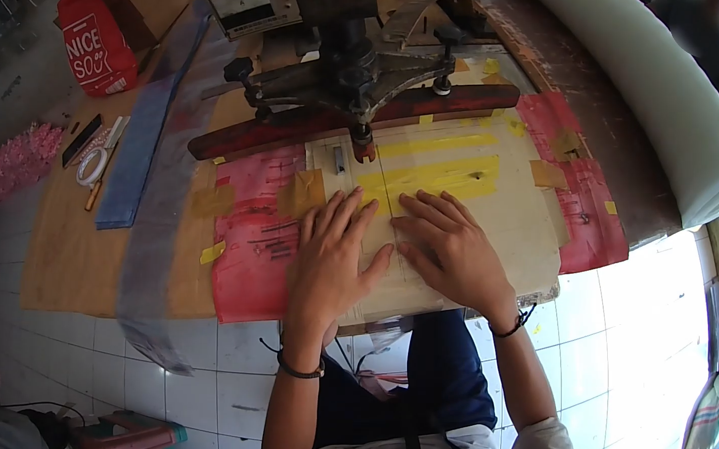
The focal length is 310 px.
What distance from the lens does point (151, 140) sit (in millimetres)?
469

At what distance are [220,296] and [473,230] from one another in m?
0.315

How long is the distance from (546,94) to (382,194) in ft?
1.193

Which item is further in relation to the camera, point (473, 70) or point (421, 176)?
point (473, 70)

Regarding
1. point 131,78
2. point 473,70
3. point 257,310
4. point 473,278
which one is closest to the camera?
point 473,278

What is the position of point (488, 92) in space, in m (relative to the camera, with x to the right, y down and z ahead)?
(0.189, -0.185, 0.386)

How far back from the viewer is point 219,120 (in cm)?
48.3

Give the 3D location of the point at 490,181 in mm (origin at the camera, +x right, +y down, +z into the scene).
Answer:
(179, -58, 394)

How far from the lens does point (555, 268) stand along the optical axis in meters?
0.347

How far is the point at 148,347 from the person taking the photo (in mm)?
373

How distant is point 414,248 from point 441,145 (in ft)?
0.536

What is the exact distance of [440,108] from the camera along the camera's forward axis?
39.5cm

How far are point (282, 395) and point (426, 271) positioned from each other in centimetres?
22.3

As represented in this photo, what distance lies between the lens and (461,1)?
0.477 m

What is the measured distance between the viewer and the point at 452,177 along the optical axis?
0.400m

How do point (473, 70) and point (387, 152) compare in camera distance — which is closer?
point (387, 152)

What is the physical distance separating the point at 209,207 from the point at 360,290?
0.253 m

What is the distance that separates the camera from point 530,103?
0.442 m

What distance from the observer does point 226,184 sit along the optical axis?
427 mm

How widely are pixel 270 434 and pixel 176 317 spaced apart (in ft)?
0.677

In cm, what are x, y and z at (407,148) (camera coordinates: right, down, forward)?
(6.9, -10.6, 42.5)

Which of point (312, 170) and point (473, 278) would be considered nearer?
point (473, 278)

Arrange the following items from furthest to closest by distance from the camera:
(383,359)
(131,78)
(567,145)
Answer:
(383,359), (131,78), (567,145)
